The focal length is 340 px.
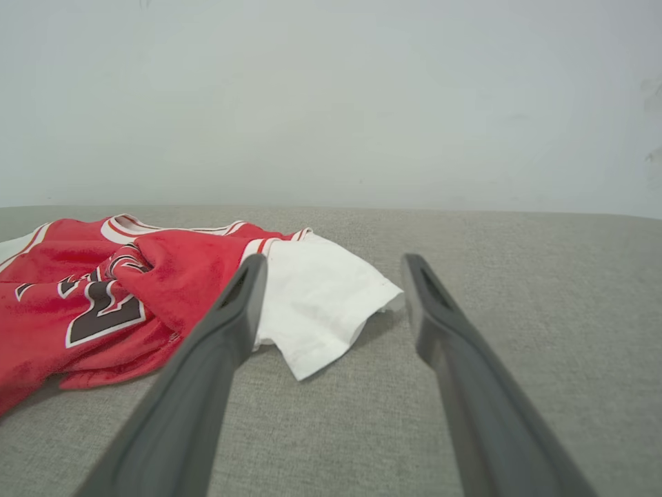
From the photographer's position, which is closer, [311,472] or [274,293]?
[311,472]

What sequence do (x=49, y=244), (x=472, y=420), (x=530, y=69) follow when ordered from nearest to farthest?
(x=472, y=420)
(x=49, y=244)
(x=530, y=69)

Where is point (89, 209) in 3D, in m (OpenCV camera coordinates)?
(-0.340, -0.055, 0.463)

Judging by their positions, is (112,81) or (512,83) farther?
(112,81)

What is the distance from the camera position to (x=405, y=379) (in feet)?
0.629

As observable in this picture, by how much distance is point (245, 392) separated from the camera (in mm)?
191

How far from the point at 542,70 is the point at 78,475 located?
0.605 m

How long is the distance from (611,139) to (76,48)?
0.831m

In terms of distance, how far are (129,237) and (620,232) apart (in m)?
0.482

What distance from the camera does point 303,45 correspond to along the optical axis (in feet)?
1.534

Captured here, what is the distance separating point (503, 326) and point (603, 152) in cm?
42.2

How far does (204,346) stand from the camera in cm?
7.4

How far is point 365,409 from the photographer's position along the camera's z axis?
178 millimetres

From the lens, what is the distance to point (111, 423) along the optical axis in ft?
0.588

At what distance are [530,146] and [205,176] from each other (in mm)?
530

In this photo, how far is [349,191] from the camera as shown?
1.862ft

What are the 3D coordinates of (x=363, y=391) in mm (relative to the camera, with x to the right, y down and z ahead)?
(18, 79, 187)

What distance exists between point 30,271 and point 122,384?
183 millimetres

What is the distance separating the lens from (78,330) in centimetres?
20.1

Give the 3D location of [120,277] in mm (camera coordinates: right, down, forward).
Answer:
(-139, 19, 219)

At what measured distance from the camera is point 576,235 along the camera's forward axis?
0.321 metres

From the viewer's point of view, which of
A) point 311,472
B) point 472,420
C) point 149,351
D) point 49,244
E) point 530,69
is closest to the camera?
point 472,420

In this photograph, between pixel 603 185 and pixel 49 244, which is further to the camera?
pixel 603 185
